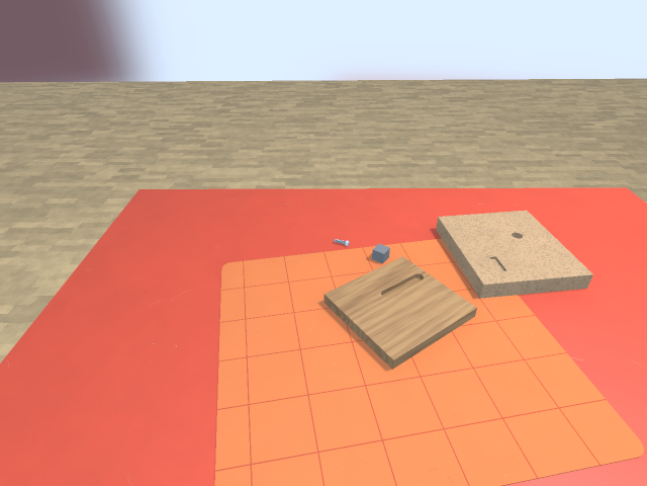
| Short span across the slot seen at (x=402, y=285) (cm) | 1.2 |
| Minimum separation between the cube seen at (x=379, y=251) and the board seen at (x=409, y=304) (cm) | 1.5 |
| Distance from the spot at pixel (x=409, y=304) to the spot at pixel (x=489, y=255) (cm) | 13.8 |
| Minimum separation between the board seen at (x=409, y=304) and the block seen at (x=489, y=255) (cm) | 2.9 |
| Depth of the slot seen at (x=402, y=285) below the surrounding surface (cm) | 0.6 |
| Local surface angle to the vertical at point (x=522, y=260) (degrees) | 90 |
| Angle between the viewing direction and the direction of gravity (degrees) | 55 |
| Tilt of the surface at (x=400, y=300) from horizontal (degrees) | 1 |
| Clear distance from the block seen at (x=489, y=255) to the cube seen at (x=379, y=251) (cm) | 8.6 |
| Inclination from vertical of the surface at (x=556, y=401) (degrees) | 90 |
